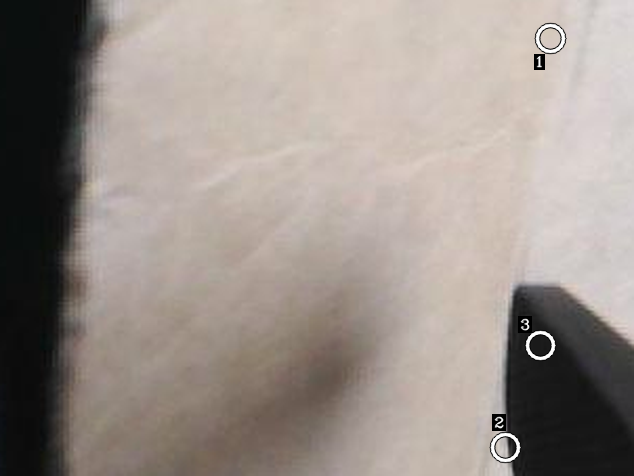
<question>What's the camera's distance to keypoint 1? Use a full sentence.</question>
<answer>Keypoint 1 sits 167 mm from the camera.</answer>
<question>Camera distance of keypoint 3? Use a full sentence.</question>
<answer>From where the picture was taken, keypoint 3 is about 108 mm away.</answer>
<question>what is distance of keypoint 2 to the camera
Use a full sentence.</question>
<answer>The picture puts keypoint 2 at a depth of 206 mm.</answer>
